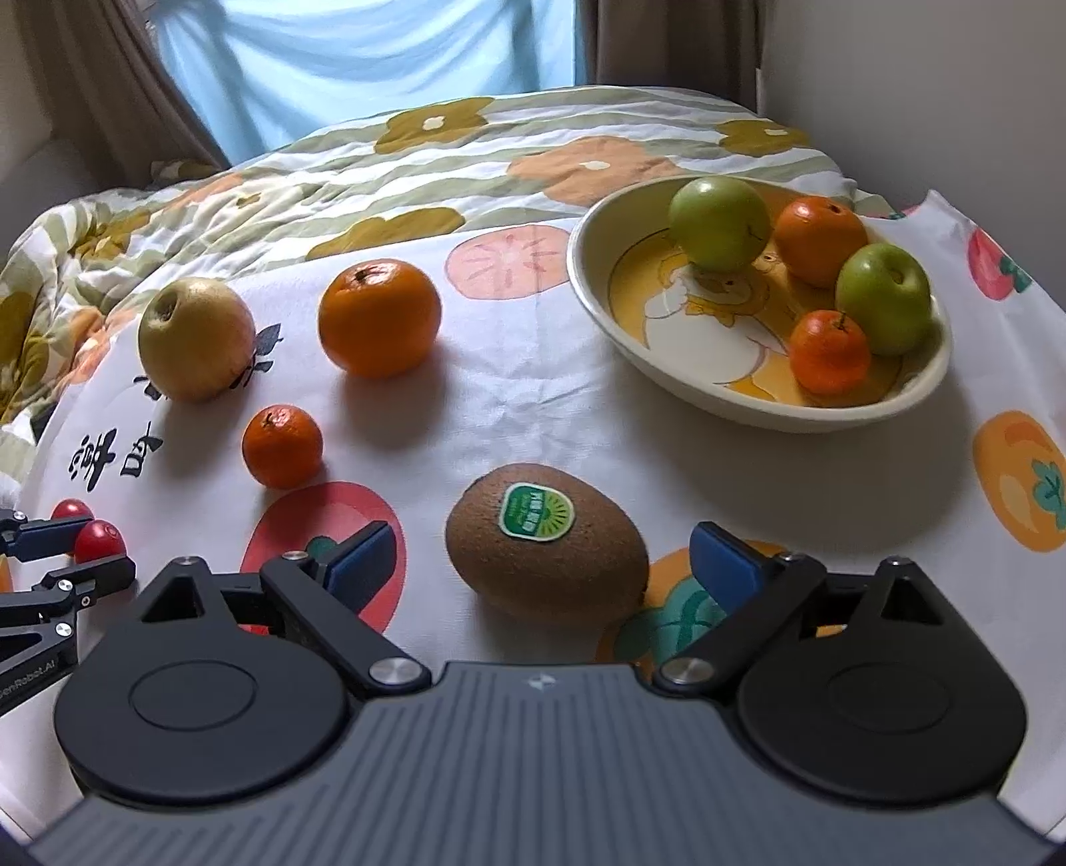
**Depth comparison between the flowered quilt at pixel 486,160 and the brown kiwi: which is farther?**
The flowered quilt

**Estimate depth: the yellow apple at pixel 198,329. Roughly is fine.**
21 centimetres

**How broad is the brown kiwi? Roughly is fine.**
6 centimetres

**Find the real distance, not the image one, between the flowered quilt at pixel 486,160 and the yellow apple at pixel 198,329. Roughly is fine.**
73 centimetres

